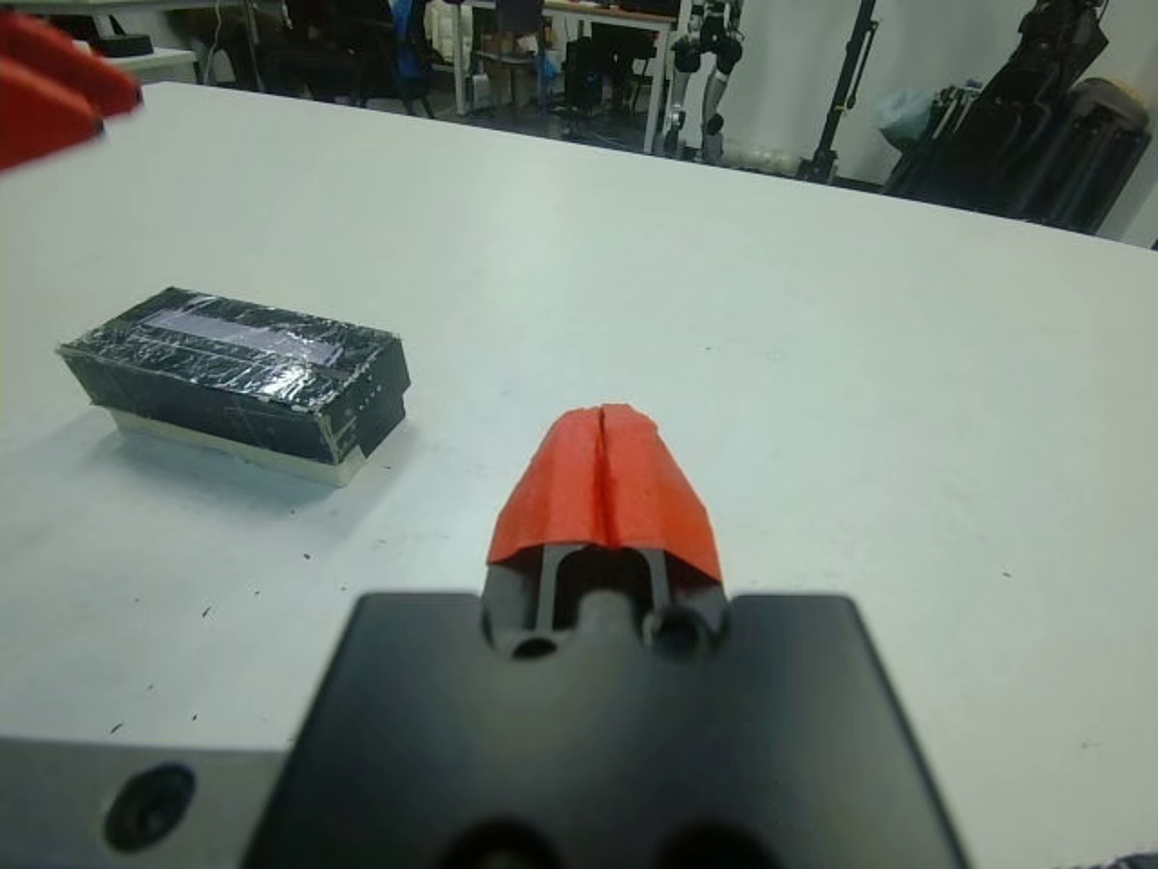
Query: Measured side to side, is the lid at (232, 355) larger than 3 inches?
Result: No
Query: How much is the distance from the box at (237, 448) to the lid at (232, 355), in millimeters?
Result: Approximately 34 millimeters
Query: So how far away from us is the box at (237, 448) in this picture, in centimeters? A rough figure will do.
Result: Approximately 20 centimeters
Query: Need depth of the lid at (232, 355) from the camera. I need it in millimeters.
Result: Approximately 194 millimeters
